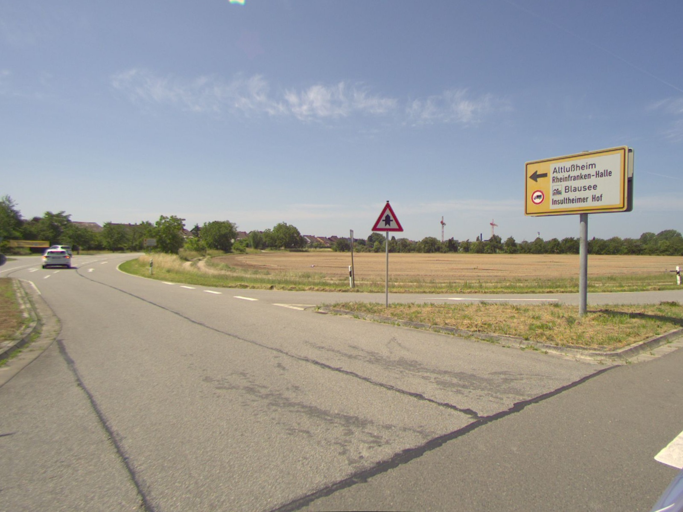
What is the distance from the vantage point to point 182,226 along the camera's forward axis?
67704mm

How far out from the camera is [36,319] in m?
9.29

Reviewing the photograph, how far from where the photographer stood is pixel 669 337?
7325mm

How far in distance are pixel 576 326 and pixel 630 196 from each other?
2.73 metres

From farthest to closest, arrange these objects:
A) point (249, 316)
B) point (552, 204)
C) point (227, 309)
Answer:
point (227, 309), point (249, 316), point (552, 204)

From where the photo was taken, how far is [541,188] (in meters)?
9.67

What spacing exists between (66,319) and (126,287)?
936 centimetres

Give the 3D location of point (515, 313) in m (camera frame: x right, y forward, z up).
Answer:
(4.04, 9.62, -1.29)

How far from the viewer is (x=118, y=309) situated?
11.5 meters

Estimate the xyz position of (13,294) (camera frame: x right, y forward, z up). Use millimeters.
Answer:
(-10433, 14085, -1172)

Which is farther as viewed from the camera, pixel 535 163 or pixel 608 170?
pixel 535 163

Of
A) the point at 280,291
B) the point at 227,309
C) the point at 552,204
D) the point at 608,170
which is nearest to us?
the point at 608,170

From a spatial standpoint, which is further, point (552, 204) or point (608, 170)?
point (552, 204)

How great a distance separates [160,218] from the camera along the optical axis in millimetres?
66779

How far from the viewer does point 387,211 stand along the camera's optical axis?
10860mm

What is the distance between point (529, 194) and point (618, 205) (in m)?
1.97

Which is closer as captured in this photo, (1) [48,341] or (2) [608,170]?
(1) [48,341]

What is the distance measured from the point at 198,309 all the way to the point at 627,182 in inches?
418

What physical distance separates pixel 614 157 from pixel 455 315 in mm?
4533

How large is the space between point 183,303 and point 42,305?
3703mm

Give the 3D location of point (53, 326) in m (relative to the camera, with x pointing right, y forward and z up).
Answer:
(-5.90, 9.02, -1.39)

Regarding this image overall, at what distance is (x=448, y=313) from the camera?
9.64 metres

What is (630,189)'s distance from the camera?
8.16 metres
